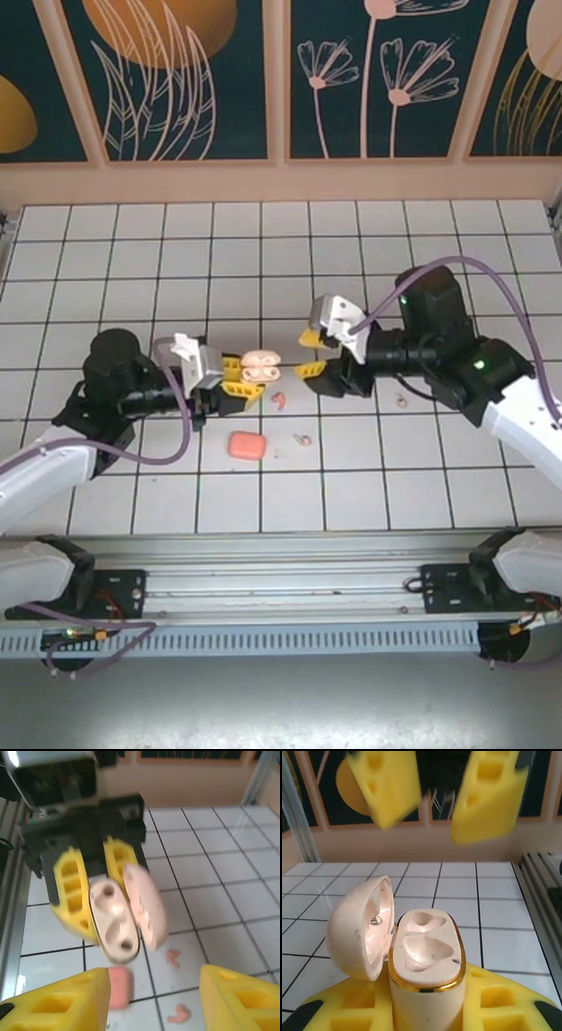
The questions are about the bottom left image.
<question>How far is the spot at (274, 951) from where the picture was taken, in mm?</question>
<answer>Around 401 mm.</answer>
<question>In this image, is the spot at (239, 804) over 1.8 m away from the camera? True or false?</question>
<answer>false</answer>
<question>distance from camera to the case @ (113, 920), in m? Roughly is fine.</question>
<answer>Close to 0.14 m.</answer>
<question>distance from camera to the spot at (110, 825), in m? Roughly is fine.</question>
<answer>That's 0.17 m.</answer>
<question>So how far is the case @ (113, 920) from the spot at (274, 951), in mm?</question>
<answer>Straight line: 379 mm.</answer>
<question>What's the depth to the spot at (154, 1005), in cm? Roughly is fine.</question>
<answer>33 cm.</answer>
